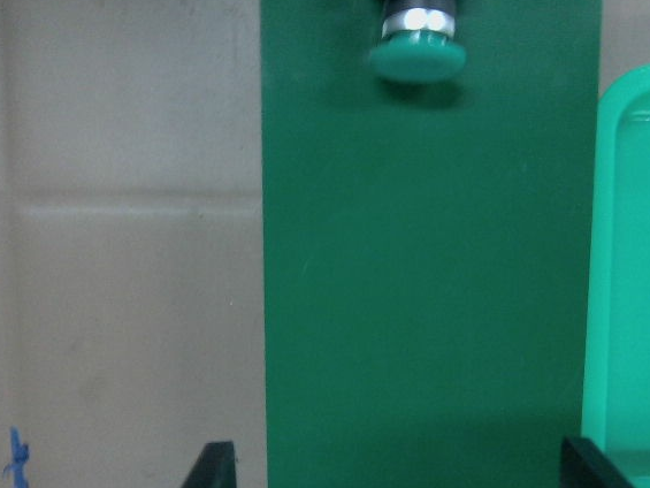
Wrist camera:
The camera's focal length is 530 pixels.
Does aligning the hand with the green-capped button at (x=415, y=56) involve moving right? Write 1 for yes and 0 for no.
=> 1
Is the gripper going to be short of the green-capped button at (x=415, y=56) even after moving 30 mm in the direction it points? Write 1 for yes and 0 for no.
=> 1
